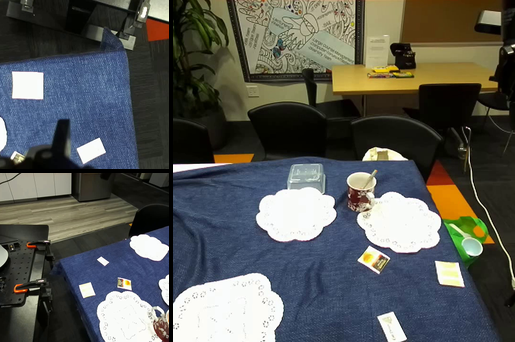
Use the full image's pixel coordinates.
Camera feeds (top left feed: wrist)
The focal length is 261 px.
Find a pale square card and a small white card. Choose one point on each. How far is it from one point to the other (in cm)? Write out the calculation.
Pale square card: pixel (27, 86), depth ≈ 55.7 cm
Small white card: pixel (91, 150), depth ≈ 58.8 cm
Gap in the image plane ≈ 19.8 cm
Depth gap = 58.8 − 55.7 = 3.1 cm
Total distance = √(gap in the image plane² + depth gap²) = √(19.8² + 3.1²) = 20.0 cm
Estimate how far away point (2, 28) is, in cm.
122.6
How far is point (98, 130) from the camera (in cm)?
58.7
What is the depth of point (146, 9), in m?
0.574
